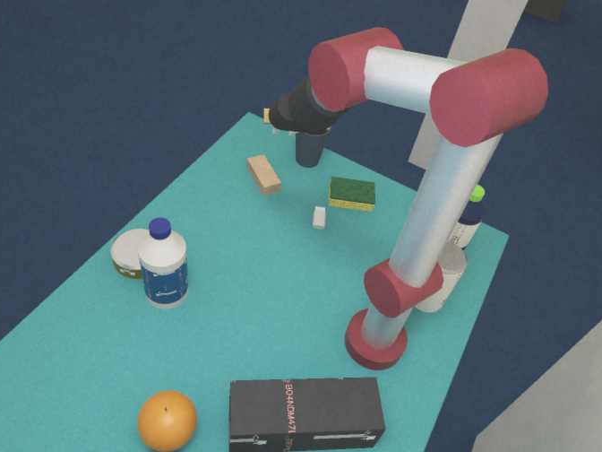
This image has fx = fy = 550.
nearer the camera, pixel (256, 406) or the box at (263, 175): Pixel (256, 406)
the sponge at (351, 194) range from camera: 104.4 cm
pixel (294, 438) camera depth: 70.8 cm
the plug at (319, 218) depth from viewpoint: 101.3 cm
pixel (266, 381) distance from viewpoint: 73.2 cm
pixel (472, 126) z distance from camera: 48.6 cm
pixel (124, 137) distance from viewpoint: 224.1 cm
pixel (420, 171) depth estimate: 233.8 cm
